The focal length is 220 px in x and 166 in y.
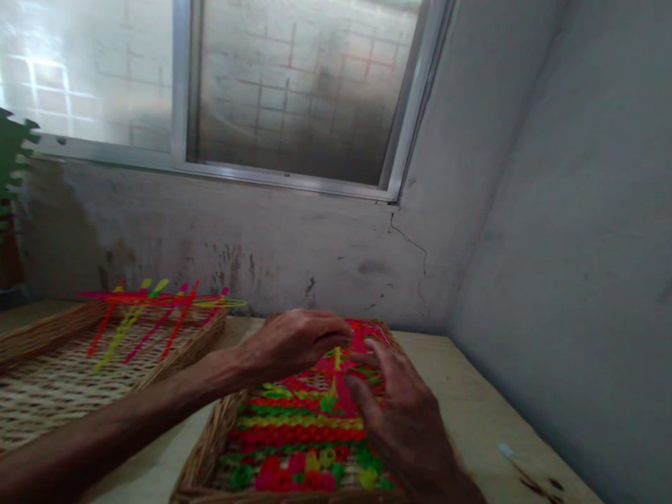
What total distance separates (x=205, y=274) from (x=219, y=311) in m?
0.193

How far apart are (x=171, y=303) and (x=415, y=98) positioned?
97.5cm

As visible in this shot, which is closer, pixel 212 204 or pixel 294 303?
pixel 212 204

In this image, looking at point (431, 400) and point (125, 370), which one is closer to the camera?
point (431, 400)

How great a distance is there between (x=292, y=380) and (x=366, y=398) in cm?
29.9

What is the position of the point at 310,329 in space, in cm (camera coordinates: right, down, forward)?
(-2.3, 9.2, 19.5)

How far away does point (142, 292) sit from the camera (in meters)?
0.580

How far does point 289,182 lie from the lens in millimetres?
661

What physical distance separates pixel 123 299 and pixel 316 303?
49.0 cm

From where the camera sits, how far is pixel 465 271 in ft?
2.352

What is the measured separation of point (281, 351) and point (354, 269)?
20.92 inches

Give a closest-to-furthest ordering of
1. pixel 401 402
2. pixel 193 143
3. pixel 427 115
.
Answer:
pixel 401 402 → pixel 427 115 → pixel 193 143

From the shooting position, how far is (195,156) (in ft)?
2.277

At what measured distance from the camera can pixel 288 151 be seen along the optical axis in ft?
2.313

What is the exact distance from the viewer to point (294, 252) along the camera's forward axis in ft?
2.252

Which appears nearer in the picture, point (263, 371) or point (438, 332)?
point (263, 371)

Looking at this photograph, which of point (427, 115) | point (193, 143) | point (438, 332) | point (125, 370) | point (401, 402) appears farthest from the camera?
point (438, 332)

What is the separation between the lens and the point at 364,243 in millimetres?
680

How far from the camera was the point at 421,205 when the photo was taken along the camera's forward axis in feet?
2.137

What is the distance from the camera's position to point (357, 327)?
0.559 meters

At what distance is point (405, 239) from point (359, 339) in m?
0.404

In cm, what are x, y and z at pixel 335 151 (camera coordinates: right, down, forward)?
(0.1, -43.5, 71.1)

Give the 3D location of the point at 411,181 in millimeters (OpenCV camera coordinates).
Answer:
(222, -275, 630)
